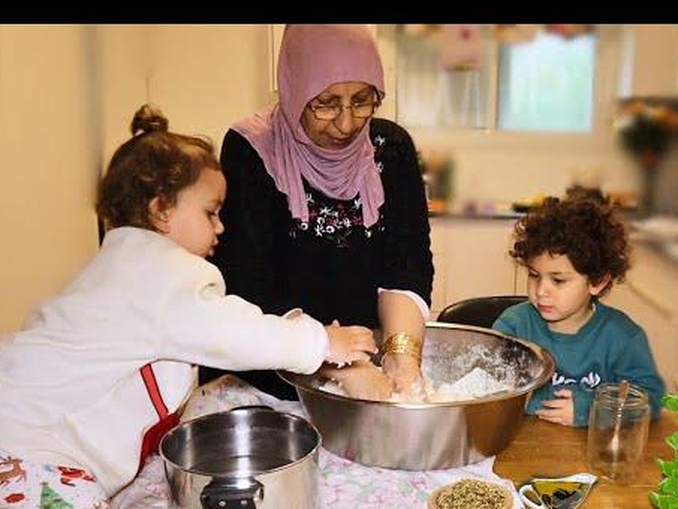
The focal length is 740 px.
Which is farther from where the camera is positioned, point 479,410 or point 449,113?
point 449,113

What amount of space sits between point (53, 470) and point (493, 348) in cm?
58

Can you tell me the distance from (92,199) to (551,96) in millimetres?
703

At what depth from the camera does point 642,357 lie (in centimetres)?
111

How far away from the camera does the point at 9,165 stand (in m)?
1.13

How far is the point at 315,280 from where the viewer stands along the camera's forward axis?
1.15 meters

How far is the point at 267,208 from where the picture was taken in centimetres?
112

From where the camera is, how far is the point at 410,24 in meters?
0.93

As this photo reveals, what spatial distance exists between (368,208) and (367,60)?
0.24m

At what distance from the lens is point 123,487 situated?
0.84 meters

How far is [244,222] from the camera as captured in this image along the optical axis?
1102 millimetres

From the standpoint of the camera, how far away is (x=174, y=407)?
0.91 m

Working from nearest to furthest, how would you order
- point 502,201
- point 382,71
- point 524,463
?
1. point 524,463
2. point 382,71
3. point 502,201

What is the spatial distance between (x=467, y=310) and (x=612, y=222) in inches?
11.2

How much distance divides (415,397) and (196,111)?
0.54m

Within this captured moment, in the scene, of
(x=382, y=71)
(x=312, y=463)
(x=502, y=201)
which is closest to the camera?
(x=312, y=463)

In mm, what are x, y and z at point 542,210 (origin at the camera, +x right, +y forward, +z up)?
(341, 1220, 74)

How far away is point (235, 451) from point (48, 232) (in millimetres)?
530

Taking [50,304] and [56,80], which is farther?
[56,80]

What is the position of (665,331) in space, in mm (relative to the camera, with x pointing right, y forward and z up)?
(645, 1412, -152)

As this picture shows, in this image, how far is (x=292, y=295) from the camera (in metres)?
1.16

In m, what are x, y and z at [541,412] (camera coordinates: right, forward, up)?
(0.28, 0.98, -0.22)

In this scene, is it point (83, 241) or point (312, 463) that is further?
point (83, 241)
